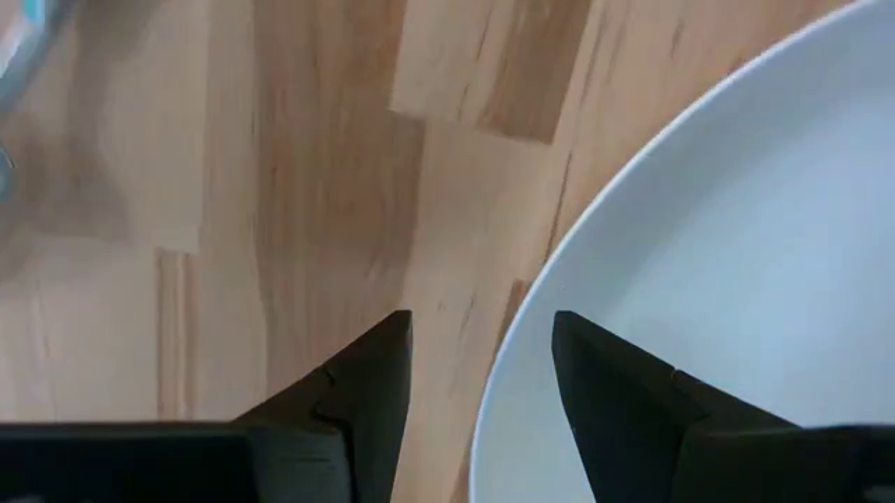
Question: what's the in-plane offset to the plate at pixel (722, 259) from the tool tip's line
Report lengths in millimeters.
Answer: 72 mm to the right, 8 mm up

